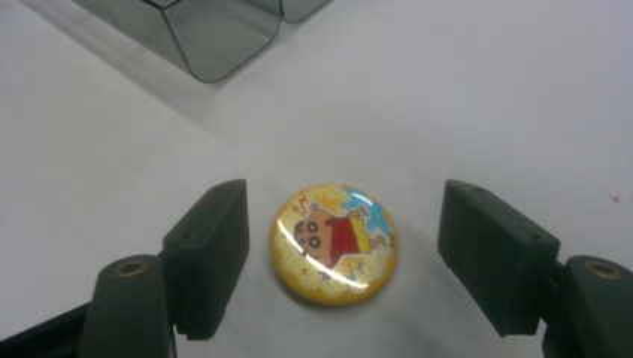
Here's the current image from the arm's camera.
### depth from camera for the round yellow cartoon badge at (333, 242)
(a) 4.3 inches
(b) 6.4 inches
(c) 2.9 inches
a

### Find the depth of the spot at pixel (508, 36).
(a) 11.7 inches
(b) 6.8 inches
b

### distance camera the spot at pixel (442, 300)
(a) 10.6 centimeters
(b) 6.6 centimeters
a

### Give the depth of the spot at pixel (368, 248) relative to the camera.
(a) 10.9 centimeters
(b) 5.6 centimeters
a

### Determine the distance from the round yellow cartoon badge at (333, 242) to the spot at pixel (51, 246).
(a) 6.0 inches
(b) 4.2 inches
b

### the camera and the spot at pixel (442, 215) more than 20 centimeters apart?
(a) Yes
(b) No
b

